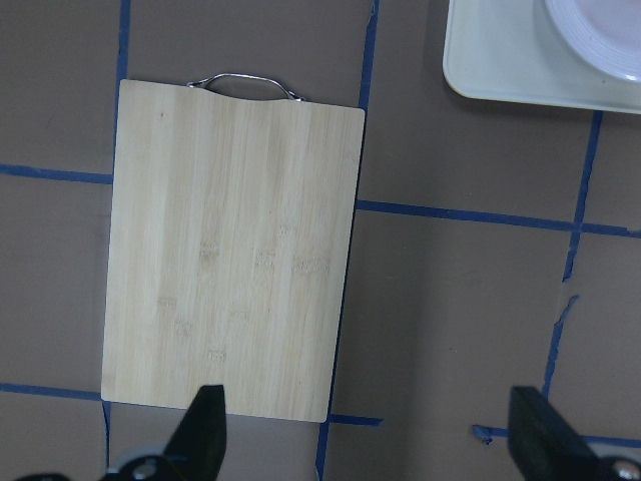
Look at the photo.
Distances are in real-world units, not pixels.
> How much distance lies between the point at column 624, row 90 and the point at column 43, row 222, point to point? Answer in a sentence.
The direct distance between the point at column 624, row 90 and the point at column 43, row 222 works out to 610 millimeters.
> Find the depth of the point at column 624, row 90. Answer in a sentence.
The scene depth at the point at column 624, row 90 is 470 millimeters.
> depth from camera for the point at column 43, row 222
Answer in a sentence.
From where the picture was taken, the point at column 43, row 222 is about 480 millimeters away.
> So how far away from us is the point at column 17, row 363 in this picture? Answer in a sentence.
In camera coordinates, the point at column 17, row 363 has a depth of 500 millimeters.
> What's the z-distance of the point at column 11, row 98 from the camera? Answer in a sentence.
The estimated depth of the point at column 11, row 98 from the camera is 462 millimeters.
